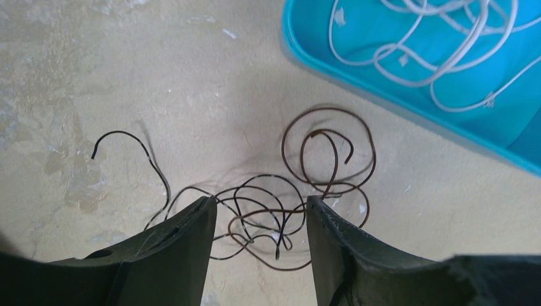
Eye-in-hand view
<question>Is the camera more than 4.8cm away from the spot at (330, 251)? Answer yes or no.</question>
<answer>yes</answer>
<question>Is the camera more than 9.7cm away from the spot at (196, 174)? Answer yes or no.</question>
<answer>yes</answer>
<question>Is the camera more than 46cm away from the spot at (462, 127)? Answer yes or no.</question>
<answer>no</answer>
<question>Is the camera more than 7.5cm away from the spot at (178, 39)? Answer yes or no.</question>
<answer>yes</answer>
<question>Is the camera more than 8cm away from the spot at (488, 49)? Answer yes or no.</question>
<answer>yes</answer>
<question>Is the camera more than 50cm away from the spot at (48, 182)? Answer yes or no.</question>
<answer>no</answer>
